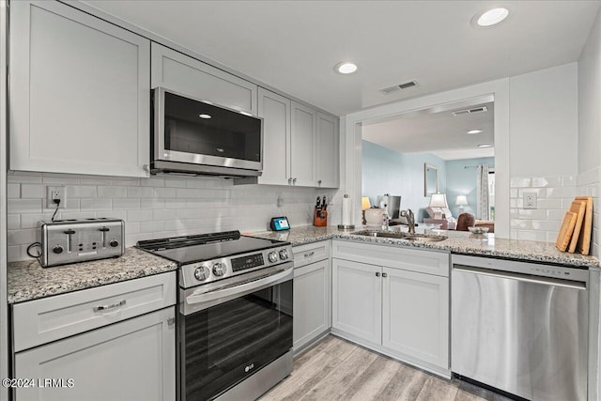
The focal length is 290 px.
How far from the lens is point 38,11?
53.2 inches

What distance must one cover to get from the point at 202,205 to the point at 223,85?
92 cm

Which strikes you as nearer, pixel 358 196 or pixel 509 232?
pixel 509 232

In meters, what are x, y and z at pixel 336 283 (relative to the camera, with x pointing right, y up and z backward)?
(0.32, -0.74, -2.62)

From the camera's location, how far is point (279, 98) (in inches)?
103

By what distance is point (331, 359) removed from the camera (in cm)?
231

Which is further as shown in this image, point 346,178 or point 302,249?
point 346,178

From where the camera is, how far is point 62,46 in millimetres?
1424

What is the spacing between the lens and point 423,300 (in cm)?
213

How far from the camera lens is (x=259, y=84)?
94.8 inches

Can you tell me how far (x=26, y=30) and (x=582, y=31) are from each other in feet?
9.42

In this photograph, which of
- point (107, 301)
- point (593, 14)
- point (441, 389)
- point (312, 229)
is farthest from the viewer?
point (312, 229)

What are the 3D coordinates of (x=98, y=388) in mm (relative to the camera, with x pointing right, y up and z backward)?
(-854, -792, -1238)

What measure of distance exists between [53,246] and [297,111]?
2.11m

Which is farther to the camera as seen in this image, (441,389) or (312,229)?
(312,229)

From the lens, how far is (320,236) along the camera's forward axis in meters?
2.51

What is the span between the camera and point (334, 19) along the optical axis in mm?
1581

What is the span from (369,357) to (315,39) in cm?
234

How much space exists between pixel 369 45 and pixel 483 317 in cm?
187

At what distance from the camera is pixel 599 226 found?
1450mm

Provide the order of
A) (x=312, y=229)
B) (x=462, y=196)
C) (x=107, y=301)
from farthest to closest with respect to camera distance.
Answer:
(x=462, y=196)
(x=312, y=229)
(x=107, y=301)

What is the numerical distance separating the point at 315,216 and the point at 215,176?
4.59 feet

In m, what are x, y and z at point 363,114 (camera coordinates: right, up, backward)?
(0.68, 0.93, -3.16)
